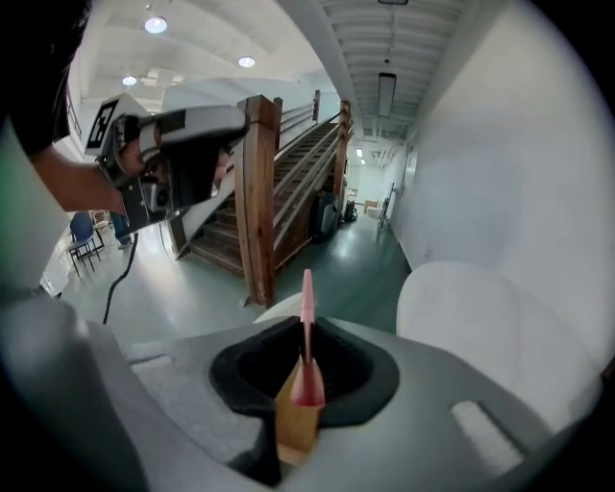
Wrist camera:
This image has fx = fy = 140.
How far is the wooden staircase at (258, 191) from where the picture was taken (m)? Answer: 0.71 m
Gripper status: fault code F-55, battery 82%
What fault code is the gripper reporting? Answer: The gripper is reporting fault code F-55.
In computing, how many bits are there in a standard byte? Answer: Eight bits
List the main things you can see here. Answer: Wooden stairs, white walls, ceiling lights, a blue chair, a hand-held device, a pink pointed object
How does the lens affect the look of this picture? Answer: It gives a wide fisheye view with curved lines and dark corners.
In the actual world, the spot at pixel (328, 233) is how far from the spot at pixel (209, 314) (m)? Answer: 1.96 m
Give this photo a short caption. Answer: Gripper view of an indoor hallway
